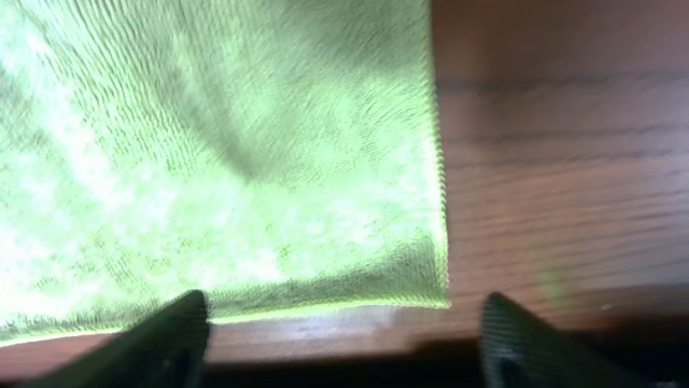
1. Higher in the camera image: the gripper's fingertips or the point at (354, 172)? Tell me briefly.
In the camera image, the point at (354, 172) appears higher than the gripper's fingertips.
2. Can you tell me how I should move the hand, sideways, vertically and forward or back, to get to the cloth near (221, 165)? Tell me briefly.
Looks like 4.3cm left, 2.9cm up and 4.4cm forward.
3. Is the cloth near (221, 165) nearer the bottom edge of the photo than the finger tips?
No.
